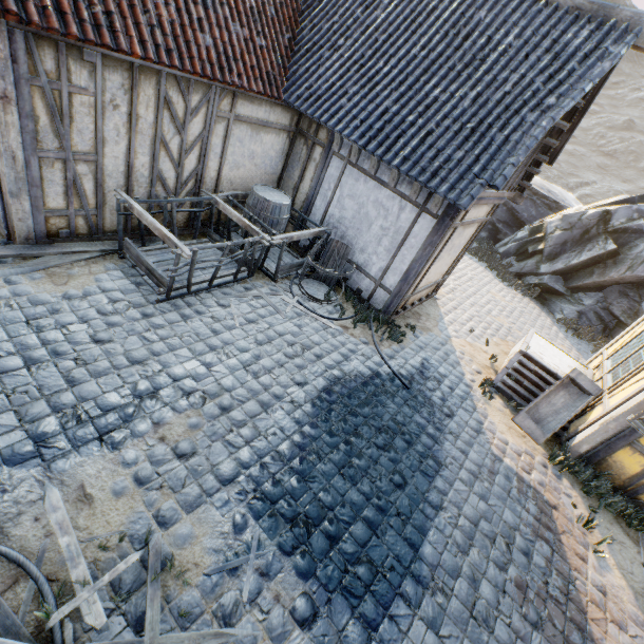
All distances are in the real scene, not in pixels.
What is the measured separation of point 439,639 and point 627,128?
255 ft

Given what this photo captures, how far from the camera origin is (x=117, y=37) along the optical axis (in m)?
4.35

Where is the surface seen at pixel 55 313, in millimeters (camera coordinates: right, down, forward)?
(-3628, -119, 4535)

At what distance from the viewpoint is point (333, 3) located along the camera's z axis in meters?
7.08

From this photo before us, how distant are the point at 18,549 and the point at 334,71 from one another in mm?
8189

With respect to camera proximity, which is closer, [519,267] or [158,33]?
[158,33]

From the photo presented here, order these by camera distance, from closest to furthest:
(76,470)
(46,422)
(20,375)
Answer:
(76,470), (46,422), (20,375)

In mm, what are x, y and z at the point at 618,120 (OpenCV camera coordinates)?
(48107, -32661, 55861)

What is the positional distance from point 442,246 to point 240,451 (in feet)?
17.8

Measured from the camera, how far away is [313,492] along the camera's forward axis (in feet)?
13.3

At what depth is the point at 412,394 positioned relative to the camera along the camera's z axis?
6140 mm

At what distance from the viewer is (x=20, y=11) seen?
364 centimetres

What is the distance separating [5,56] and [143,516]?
5.29m

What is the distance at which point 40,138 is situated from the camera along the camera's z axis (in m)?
4.50

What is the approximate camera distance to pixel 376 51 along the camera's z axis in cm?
647

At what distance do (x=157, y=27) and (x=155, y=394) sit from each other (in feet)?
17.0

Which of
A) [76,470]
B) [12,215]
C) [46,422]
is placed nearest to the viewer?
[76,470]

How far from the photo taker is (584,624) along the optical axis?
413cm

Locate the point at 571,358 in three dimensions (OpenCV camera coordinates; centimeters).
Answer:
(602, 89, 825)

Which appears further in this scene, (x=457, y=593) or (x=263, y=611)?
(x=457, y=593)

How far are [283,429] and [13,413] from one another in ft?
9.65

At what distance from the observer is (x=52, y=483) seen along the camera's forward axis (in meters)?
3.14

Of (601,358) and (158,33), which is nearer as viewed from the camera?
(158,33)
